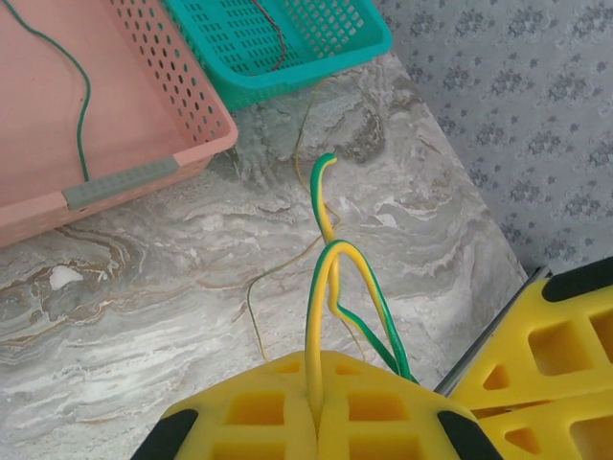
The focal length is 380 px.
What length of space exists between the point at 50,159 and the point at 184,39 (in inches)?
6.05

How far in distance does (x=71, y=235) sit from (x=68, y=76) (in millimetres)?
155

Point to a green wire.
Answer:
[84, 104]

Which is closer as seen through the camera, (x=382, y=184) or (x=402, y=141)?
(x=382, y=184)

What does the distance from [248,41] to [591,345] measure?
498 mm

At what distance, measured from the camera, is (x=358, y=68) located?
0.578 m

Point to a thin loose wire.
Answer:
[250,309]

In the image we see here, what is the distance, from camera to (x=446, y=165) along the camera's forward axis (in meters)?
0.611

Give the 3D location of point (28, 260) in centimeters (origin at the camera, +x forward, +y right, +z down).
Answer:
(28.7, -21.8, 2.3)

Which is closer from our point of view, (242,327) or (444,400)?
(444,400)

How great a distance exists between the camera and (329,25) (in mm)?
494

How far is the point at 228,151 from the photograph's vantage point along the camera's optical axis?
41.1 centimetres

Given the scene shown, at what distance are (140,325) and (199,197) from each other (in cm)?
13.2

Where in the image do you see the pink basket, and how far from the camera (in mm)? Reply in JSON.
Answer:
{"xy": [125, 177], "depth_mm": 262}

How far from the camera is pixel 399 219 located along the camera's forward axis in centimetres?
51.0

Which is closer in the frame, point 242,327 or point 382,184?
point 242,327

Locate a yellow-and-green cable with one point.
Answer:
(330, 259)

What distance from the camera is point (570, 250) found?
0.625m

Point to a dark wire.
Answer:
[283, 47]

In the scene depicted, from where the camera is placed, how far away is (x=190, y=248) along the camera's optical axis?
35.3cm

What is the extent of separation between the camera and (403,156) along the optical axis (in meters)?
0.561

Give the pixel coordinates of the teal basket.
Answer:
[369, 43]

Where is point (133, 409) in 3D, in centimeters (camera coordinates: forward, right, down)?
(28.9, -13.8, 13.9)
